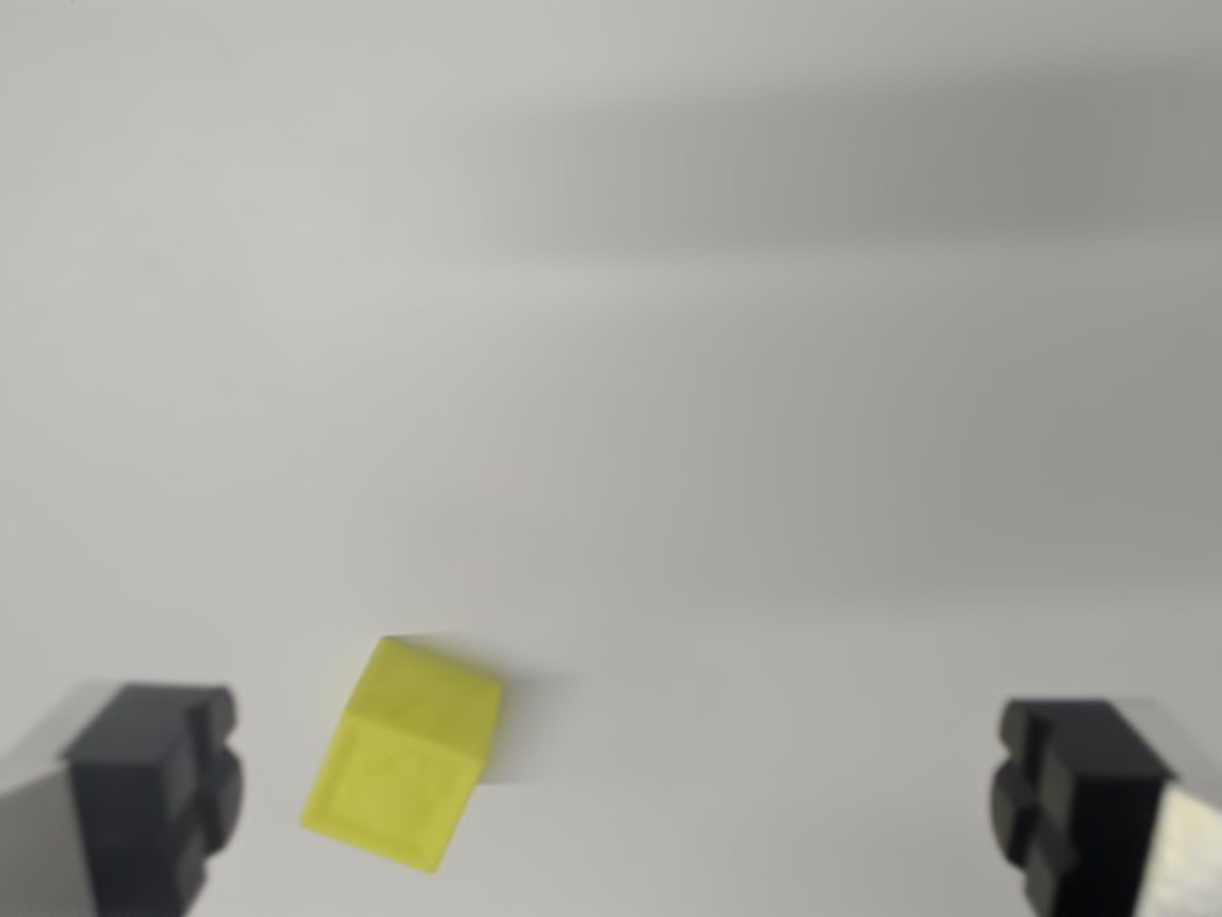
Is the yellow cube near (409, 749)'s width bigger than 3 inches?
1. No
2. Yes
1
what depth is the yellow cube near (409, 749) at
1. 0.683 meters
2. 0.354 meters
2
